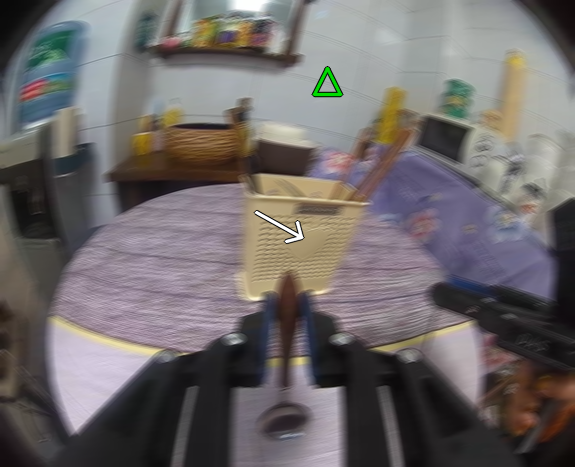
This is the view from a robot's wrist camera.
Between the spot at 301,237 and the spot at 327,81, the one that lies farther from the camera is the spot at 327,81.
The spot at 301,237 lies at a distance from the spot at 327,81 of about 121.5 cm.
